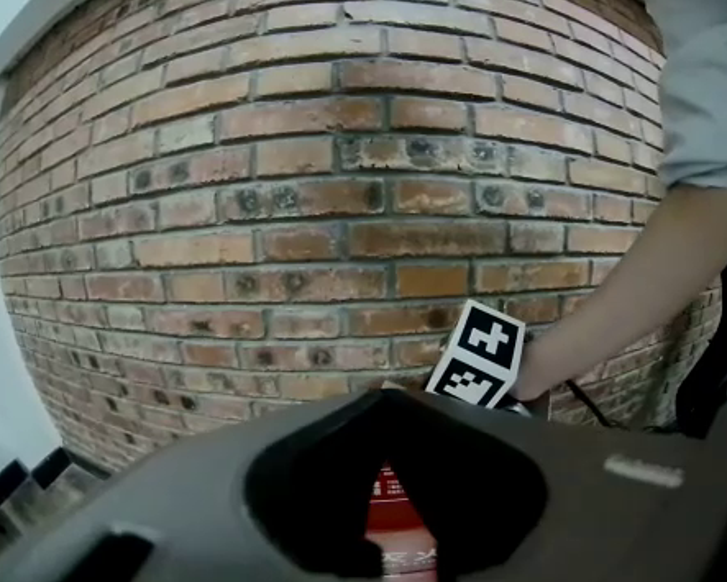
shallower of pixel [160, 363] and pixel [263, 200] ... Pixel [263, 200]
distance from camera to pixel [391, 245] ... 33.8cm
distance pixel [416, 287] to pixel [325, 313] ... 13.8cm
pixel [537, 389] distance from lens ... 20.4cm
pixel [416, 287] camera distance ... 35.5cm
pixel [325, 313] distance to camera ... 36.6cm
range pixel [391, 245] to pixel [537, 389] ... 24.8cm
